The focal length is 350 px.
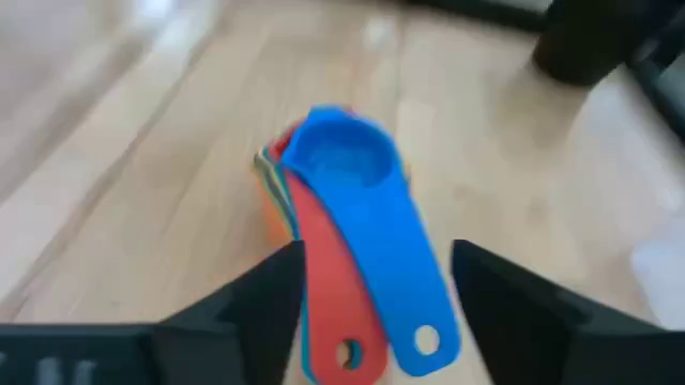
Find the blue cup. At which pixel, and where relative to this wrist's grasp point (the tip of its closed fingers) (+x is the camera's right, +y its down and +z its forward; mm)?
(345, 160), offset (-10, -35, 56)

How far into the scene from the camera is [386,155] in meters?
0.168

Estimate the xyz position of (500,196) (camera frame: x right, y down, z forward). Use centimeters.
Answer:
(11.9, 0.1, 26.4)

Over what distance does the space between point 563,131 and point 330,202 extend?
0.972 feet

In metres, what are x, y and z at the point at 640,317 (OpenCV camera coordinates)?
(0.187, 0.077, 0.217)

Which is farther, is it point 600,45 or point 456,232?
point 600,45

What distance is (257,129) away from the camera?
0.876 feet

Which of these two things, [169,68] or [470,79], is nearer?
[169,68]

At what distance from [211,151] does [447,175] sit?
6.94 inches

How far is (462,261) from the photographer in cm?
9.7

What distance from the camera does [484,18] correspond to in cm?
44.9

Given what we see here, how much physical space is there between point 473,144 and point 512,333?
0.809 feet

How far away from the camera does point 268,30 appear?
36.2 cm

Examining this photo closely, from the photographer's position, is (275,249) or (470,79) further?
(470,79)

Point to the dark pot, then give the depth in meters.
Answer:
[592, 34], 0.333 meters

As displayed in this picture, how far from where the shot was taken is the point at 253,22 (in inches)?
14.42

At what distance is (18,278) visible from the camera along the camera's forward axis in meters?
0.173

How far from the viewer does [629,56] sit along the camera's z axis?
0.345 metres
